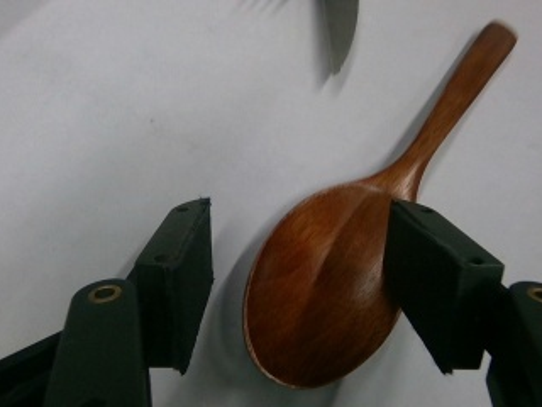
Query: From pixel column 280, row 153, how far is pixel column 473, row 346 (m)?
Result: Approx. 0.088 m.
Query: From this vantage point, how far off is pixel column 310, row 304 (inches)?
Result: Approx. 3.5 in.
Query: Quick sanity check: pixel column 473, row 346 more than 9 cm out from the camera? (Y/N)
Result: N.
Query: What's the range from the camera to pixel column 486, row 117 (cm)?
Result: Approx. 16.0 cm.
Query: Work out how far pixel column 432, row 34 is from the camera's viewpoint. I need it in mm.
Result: Approx. 178 mm.
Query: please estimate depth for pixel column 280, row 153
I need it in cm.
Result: Approx. 13.6 cm.
